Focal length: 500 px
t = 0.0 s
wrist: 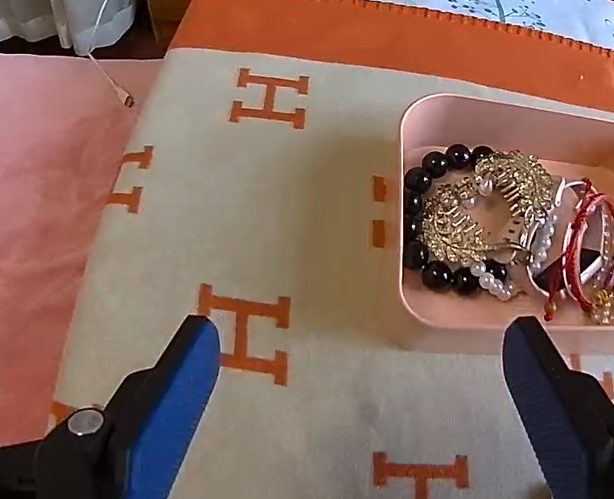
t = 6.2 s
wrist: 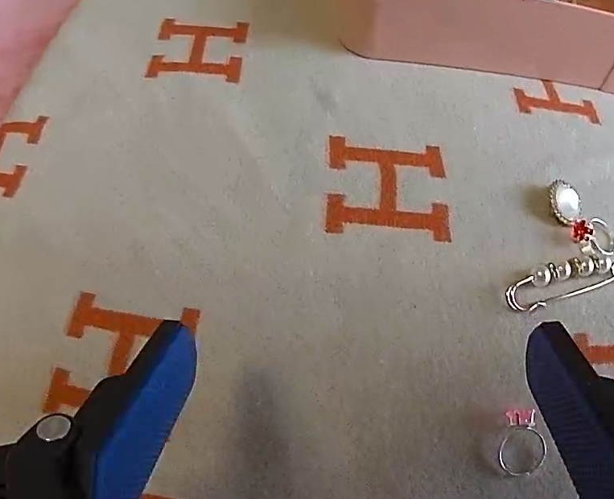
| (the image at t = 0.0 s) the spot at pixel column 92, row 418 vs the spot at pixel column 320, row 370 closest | spot at pixel column 92, row 418 |
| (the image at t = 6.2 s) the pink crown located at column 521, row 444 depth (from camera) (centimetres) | 14.0 |
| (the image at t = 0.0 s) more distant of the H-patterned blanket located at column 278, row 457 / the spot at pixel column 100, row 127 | spot at pixel column 100, row 127 |
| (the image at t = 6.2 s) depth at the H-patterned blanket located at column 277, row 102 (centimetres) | 20.5 |
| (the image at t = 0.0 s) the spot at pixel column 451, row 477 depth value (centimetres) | 21.0 |
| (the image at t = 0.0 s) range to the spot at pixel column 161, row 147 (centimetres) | 28.0 |
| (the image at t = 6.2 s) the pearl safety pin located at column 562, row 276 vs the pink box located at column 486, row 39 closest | pearl safety pin |
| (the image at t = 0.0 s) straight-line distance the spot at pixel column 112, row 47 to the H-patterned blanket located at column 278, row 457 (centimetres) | 123.2 |
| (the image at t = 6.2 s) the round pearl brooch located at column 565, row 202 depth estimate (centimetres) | 17.6 |
